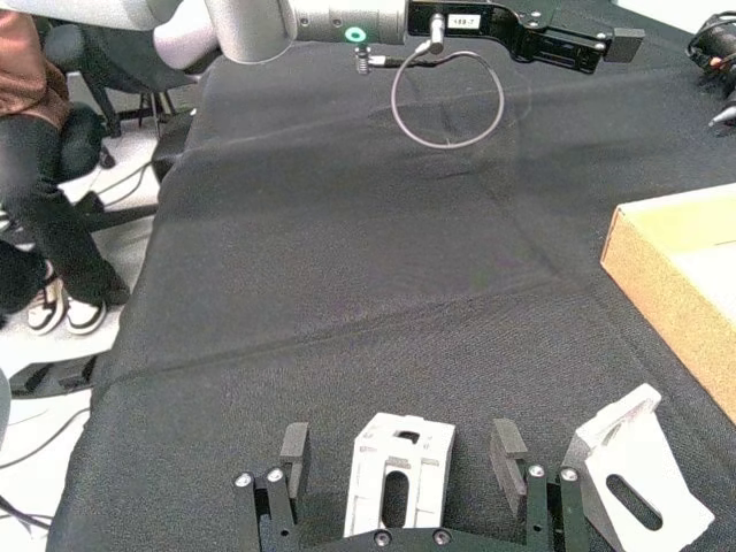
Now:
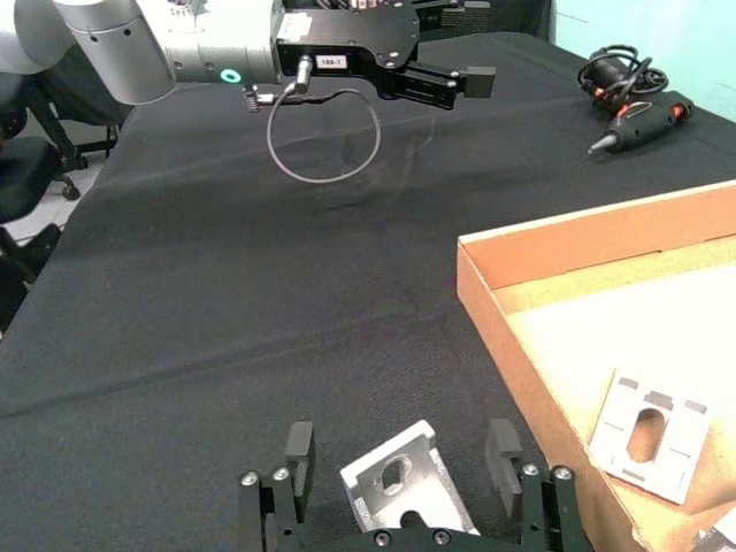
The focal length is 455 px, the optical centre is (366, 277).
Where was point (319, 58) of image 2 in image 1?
[451, 17]
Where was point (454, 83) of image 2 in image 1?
[602, 45]
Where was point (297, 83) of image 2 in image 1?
[432, 42]
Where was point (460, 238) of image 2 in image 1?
[619, 207]
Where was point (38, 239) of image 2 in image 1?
[81, 206]
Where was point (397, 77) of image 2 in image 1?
[538, 39]
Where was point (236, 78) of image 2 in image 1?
[360, 37]
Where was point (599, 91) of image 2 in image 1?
[716, 60]
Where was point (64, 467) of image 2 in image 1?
[237, 420]
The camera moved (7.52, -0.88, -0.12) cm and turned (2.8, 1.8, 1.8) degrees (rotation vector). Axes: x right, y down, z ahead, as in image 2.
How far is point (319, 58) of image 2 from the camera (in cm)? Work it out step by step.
In image 1: (451, 17)
Lens distortion: small
Corrected for the turn = (451, 17) rotated by (-2.8, -1.8, -1.8) degrees = (427, 45)
Disparity in x = 427 - 319 = 108 px
Pixels from centre = 427 - 366 = 61 px
Depth = (focal length × move right - pixels from centre × move ahead) / disparity = (455 × 7.52 - 61 × (-0.12)) / 108 = (3421.6 - (-7.32)) / 108 = 3428.92 / 108 = 31.7 cm
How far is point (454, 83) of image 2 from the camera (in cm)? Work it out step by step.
In image 1: (602, 45)
Lens distortion: small
Corrected for the turn = (602, 45) rotated by (-2.8, -1.8, -1.8) degrees = (572, 69)
Disparity in x = 572 - 454 = 118 px
Pixels from centre = 572 - 366 = 206 px
Depth = (focal length × move right - pixels from centre × move ahead) / disparity = (455 × 7.52 - 206 × (-0.12)) / 118 = (3421.6 - (-24.72)) / 118 = 3446.32 / 118 = 29.2 cm
